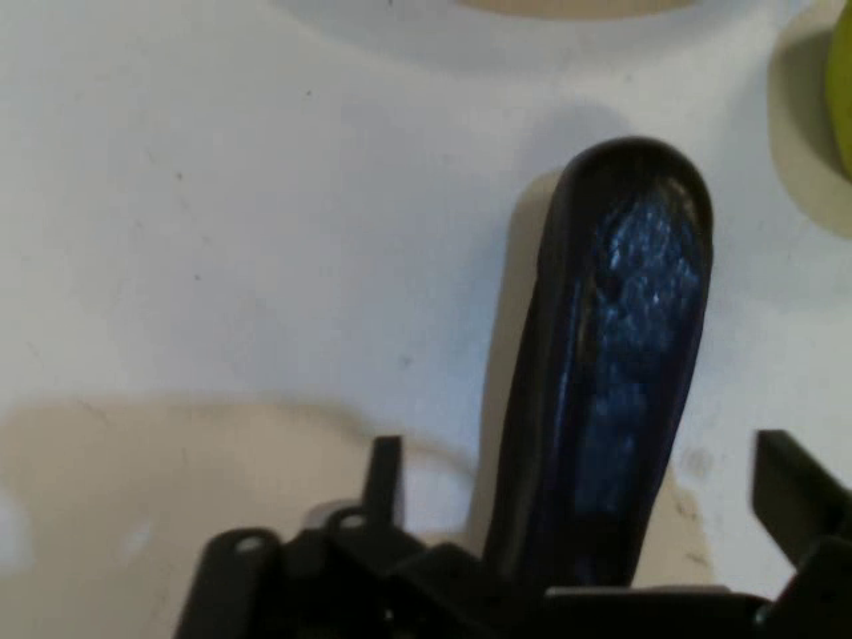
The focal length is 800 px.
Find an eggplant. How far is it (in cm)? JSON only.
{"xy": [602, 380], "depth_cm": 20.1}
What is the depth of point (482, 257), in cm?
23.3
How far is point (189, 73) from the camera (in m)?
0.231
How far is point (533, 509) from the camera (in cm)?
20.0
